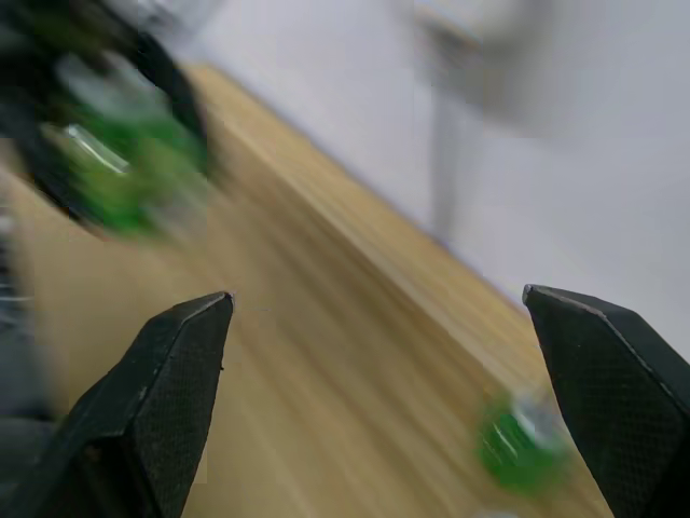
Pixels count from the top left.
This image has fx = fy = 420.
<question>Please determine whether point x=275, y=491 is closer to the camera than point x=479, y=152. Reply YES or NO.</question>
<answer>YES.</answer>
<question>From where the camera is, is point x=161, y=379 the more distant one compared to point x=455, y=465? Reply YES or NO.</question>
<answer>NO.</answer>
<question>What's the depth of point x=472, y=241 in this frame?</question>
<answer>33.8 cm.</answer>
